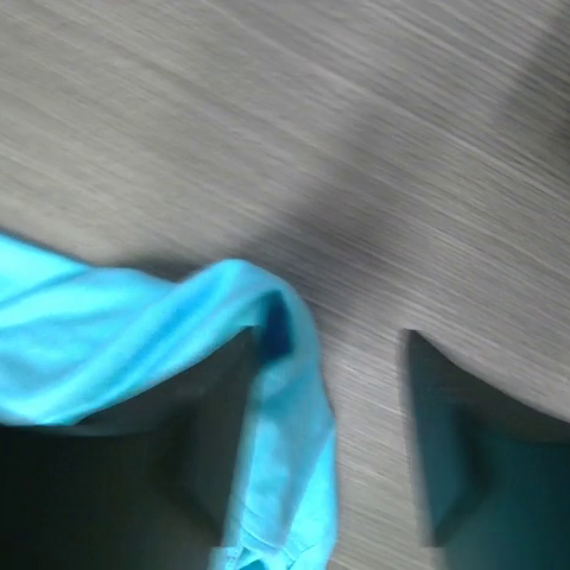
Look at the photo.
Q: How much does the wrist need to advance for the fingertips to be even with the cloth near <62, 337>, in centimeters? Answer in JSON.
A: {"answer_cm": 3.9}
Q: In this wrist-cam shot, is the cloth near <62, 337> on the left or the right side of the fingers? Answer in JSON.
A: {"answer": "left"}
